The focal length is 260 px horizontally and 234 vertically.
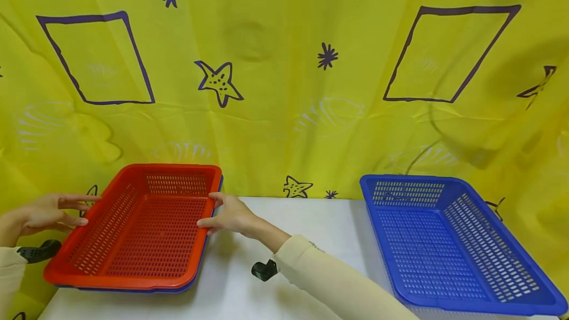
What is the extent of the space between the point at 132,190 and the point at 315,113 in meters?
0.514

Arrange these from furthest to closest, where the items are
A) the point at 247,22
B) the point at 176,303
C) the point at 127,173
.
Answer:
the point at 127,173 > the point at 176,303 > the point at 247,22

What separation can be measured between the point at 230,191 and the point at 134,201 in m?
0.256

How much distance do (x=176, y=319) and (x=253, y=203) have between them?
360 mm

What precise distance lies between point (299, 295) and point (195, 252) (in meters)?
0.235

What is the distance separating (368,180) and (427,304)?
0.317 meters

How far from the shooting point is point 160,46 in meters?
0.453

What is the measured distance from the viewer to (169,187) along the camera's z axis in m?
0.680

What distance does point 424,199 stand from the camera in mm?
707

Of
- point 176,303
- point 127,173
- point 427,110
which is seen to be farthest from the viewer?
point 127,173

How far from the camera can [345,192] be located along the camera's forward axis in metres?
0.734

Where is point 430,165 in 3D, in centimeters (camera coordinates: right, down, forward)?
(35.4, 1.7, 65.4)

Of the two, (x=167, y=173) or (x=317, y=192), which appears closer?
(x=167, y=173)

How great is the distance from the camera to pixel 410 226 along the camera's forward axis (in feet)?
2.184

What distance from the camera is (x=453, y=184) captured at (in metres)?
0.670

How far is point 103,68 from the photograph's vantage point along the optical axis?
456 millimetres

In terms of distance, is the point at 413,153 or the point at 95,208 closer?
the point at 95,208

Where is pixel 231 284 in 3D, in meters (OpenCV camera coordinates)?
(-0.112, 0.295, 0.522)

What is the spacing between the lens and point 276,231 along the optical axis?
0.423 m

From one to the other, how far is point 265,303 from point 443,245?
437 millimetres

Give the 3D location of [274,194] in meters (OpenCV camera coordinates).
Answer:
(-0.030, 0.111, 0.734)

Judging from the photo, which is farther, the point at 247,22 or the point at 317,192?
the point at 317,192

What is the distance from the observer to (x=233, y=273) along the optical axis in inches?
21.53
